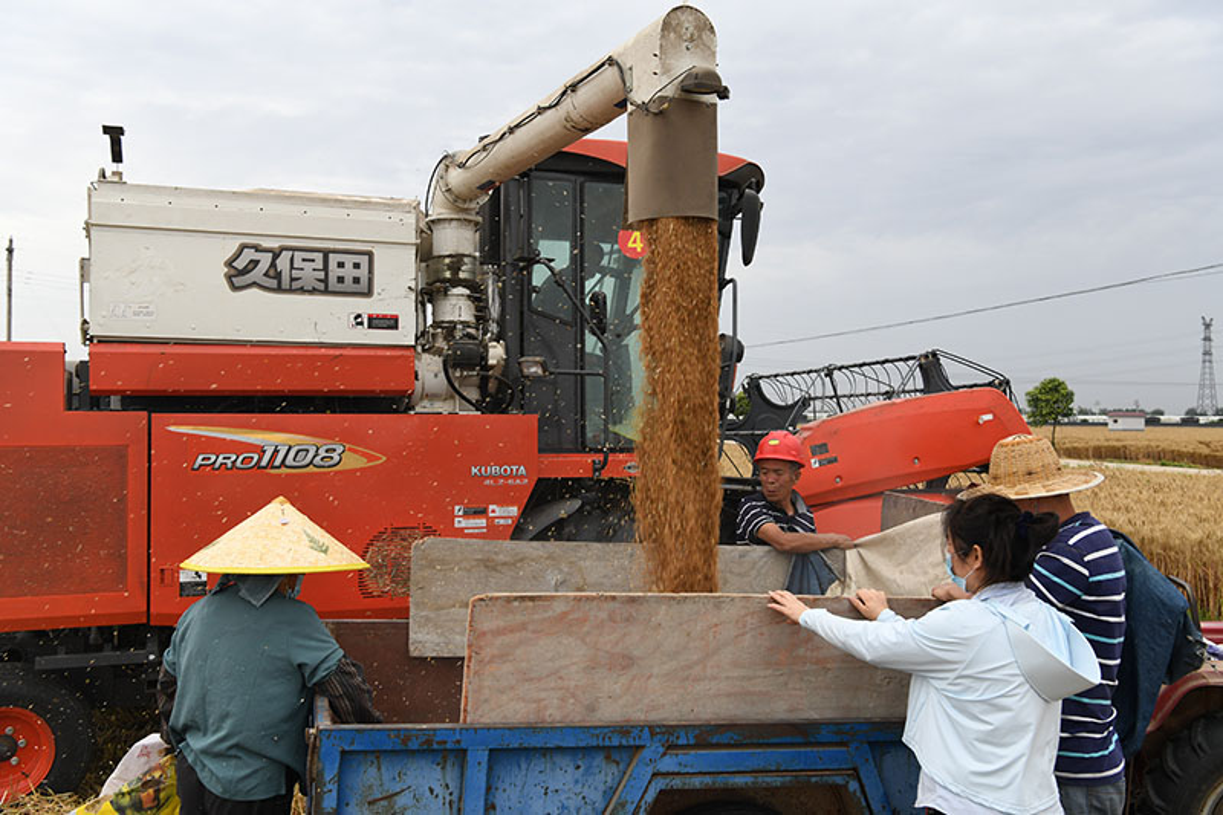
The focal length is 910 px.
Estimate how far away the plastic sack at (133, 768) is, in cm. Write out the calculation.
Edges: (99, 793), (167, 746)
Actual size ≈ 28.1 cm
Size in the image = √((167 − 99)² + (793 − 746)²) = 83 px
Distance from the camera = focal length × actual size ÷ size in the image = 910 × 28.1 ÷ 83 = 308.1 cm
